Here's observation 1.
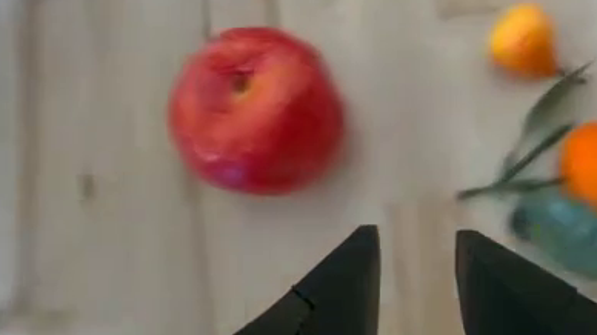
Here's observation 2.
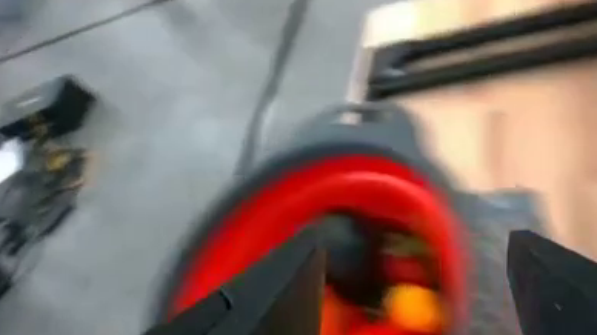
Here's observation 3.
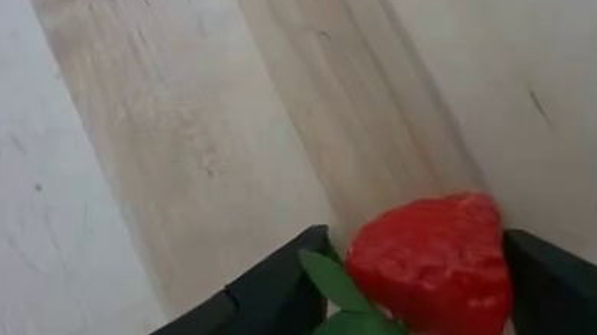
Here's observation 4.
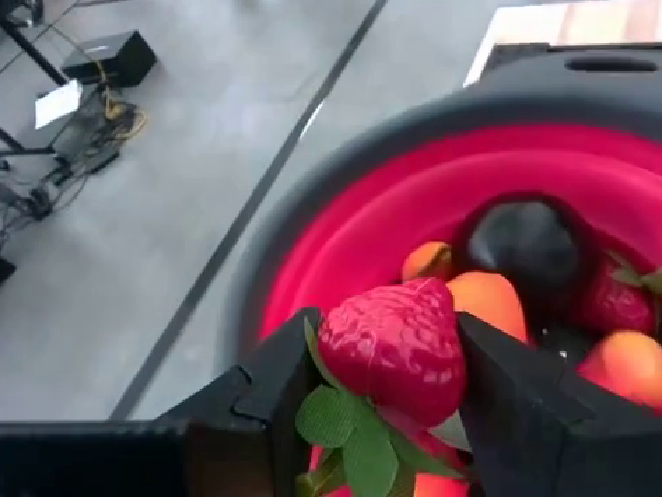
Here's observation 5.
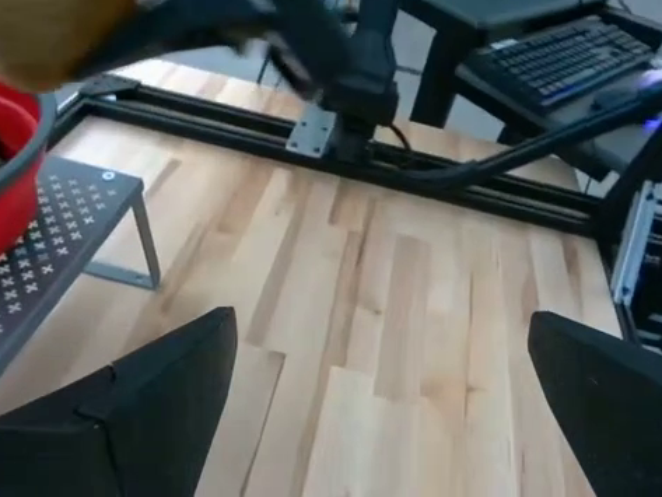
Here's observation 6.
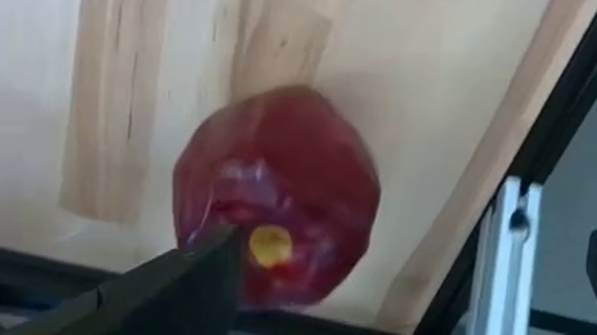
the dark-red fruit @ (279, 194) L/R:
Left.
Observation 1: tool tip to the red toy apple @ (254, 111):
12 centimetres.
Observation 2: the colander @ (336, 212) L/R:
Left.
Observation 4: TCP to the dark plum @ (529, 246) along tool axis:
7 centimetres.
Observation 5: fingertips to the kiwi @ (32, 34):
Left: 13 centimetres, up: 7 centimetres, forward: 9 centimetres.
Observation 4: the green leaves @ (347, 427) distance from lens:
8 centimetres.
